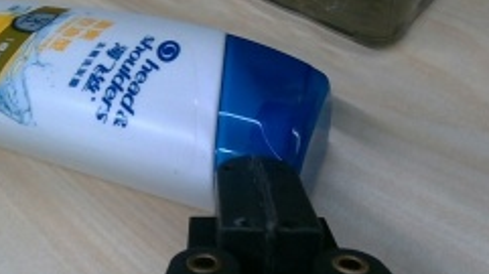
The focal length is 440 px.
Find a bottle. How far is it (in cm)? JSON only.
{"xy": [134, 98], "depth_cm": 12.5}
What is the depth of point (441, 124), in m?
0.13
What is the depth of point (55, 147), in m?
0.14
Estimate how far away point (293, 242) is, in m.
0.07
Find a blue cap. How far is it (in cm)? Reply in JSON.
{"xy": [272, 108], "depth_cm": 9.6}
